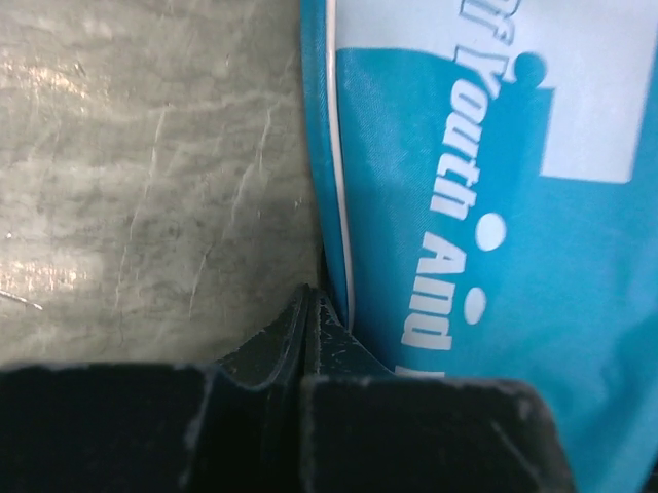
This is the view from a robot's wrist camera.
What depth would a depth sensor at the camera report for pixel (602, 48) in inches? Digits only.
5.4
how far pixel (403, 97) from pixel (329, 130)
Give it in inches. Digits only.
1.0
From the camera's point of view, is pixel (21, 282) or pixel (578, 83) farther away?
pixel (578, 83)
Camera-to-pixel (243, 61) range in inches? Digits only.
5.1
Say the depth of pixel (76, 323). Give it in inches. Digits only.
4.8
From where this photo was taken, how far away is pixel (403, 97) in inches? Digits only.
4.7
